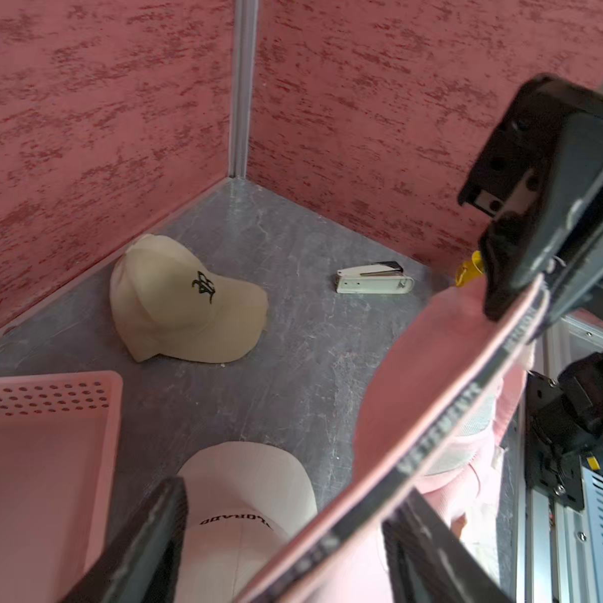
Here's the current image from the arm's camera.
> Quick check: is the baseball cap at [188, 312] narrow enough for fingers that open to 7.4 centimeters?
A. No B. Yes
A
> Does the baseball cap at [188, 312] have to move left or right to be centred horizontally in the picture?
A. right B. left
A
